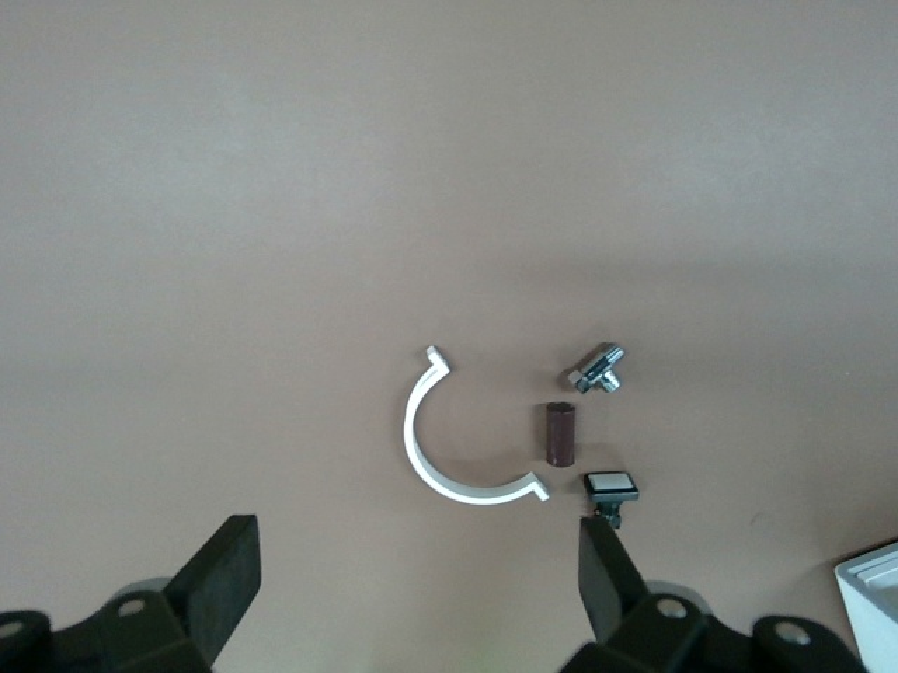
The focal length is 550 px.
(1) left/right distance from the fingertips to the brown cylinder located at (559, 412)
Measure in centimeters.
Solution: right: 11.5
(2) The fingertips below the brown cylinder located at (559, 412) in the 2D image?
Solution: yes
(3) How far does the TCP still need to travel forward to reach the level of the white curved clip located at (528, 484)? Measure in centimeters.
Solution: 39.1
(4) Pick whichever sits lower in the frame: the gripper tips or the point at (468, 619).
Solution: the point at (468, 619)
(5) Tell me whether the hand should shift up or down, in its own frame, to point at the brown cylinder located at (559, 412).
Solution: down
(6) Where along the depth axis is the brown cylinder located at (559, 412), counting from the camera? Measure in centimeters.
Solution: 54.1
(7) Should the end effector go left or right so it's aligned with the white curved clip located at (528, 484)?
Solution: right
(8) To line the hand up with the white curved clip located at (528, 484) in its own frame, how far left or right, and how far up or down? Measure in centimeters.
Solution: right: 8.7, then down: 12.0
